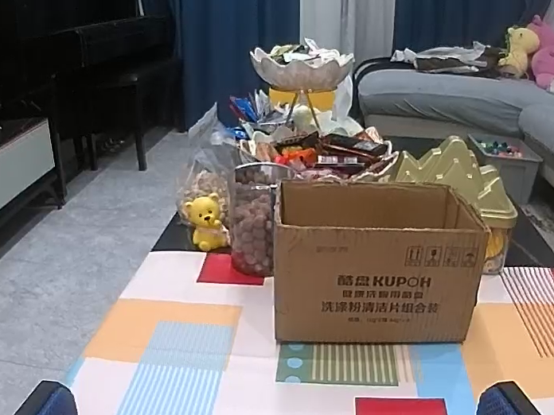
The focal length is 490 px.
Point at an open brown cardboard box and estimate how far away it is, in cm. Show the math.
Position in the image: (376, 275)
Endpoints: (272, 259), (483, 268)
Apparent span = √((483 - 272)² + (268 - 259)²) = 211 px
Real span ≈ 23.3 cm
Distance = focal length × real span / apparent span = 490 × 23.3 / 211 = 54.1 cm
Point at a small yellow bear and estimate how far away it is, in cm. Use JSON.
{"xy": [208, 219], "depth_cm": 75.8}
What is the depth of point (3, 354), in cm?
113.4
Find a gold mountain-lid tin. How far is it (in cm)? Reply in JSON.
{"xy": [474, 184], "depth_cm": 66.5}
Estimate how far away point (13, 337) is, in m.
1.20
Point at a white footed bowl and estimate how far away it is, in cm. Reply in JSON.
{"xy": [302, 71], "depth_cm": 81.5}
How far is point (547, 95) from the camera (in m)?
2.07
